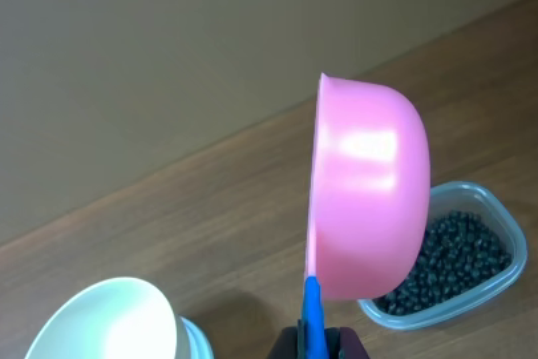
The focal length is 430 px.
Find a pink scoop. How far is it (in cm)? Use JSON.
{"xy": [369, 193], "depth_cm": 10.7}
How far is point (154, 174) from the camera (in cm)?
67.5
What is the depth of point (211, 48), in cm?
56.3
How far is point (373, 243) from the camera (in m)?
0.109
